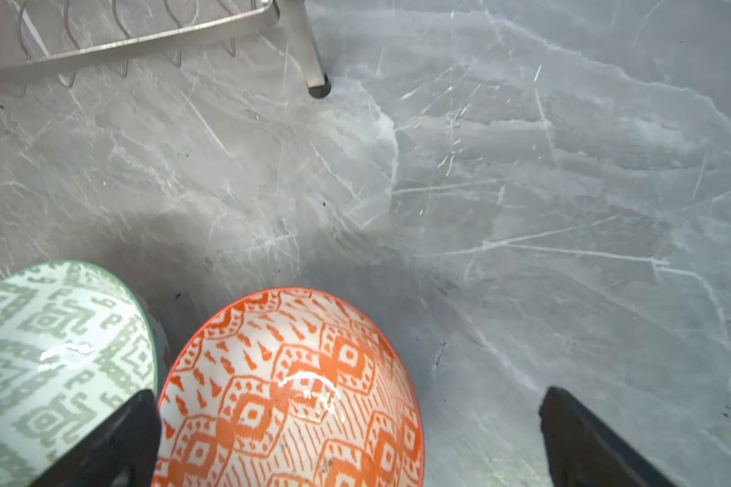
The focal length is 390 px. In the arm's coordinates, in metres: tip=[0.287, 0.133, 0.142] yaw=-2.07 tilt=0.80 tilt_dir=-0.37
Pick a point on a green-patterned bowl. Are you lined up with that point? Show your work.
Green-patterned bowl: pixel (32, 379)
Where the gripper would land, going straight down: (373, 368)
Gap right in the picture ~ -0.194 m
Gap up in the picture ~ -0.008 m
Picture right, in the arm's axes = (cos(yaw), sin(yaw)) = (cos(-2.07), sin(-2.07)) = (-0.479, -0.878)
Picture up, in the arm's axes = (-sin(yaw), cos(yaw)) = (0.878, -0.479)
Move = gap right * picture right + gap up * picture up = -0.194 * (-0.479, -0.878) + (-0.008) * (0.878, -0.479) = (0.086, 0.174) m
Target = tip + move = (0.287, 0.133) + (0.086, 0.174) = (0.373, 0.307) m
Distance to move = sqrt(0.086**2 + 0.174**2) = 0.194 m
Lined up (within 0.02 m)? 0.194 >= 0.02, so no
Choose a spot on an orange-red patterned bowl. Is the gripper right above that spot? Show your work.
Orange-red patterned bowl: pixel (288, 427)
Where the gripper would land, going straight down: (373, 368)
Gap right in the picture ~ -0.047 m
Gap up in the picture ~ -0.030 m
Picture right, in the arm's axes = (cos(yaw), sin(yaw)) = (cos(-2.07), sin(-2.07)) = (-0.479, -0.878)
Picture up, in the arm's axes = (-sin(yaw), cos(yaw)) = (0.878, -0.479)
Move = gap right * picture right + gap up * picture up = -0.047 * (-0.479, -0.878) + (-0.030) * (0.878, -0.479) = (-0.004, 0.056) m
Target = tip + move = (0.287, 0.133) + (-0.004, 0.056) = (0.283, 0.189) m
Distance to move = sqrt((-0.004)**2 + 0.056**2) = 0.056 m
Lined up (within 0.02 m)? 0.056 >= 0.02, so no
